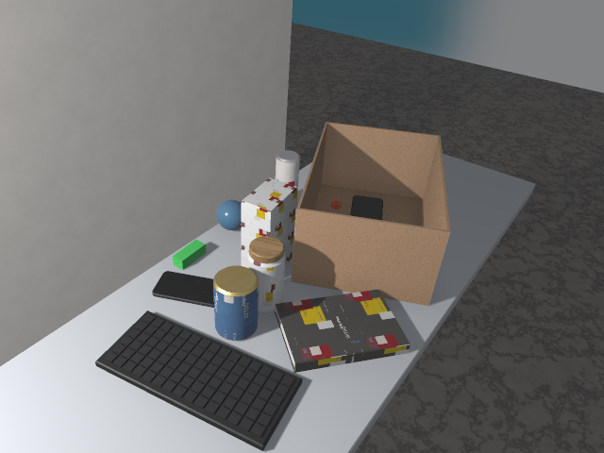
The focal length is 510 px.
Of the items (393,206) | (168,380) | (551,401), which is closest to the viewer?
(168,380)

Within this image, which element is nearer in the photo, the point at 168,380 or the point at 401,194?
the point at 168,380

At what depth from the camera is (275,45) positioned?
1555 mm

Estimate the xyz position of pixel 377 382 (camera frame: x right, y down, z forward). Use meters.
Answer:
(0.118, 0.246, 0.817)

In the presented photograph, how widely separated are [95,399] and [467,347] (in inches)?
66.49

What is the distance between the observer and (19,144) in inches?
38.73

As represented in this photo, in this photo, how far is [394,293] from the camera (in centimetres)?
96.5

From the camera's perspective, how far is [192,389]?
75.9 centimetres

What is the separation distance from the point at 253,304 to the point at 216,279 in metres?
0.072

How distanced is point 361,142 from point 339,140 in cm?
5.3

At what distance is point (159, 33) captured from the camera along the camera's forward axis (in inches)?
46.15

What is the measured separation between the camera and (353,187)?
128.5 centimetres

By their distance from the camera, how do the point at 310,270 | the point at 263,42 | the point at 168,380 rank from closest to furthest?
the point at 168,380 → the point at 310,270 → the point at 263,42

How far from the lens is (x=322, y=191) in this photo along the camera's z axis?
4.167 ft

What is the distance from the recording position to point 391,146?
1.207 m

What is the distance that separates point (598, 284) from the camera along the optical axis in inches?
98.31

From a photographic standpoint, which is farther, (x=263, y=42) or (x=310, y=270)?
(x=263, y=42)

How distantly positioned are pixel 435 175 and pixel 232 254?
1.528 ft

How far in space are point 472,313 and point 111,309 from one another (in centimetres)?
175.9

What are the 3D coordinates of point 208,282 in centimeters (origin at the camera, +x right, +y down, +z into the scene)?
(-17.8, 10.7, 96.4)

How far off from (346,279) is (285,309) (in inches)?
5.42

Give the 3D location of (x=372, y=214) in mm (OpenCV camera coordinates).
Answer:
(160, -27, 1185)

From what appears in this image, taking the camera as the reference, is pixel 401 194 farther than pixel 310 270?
Yes
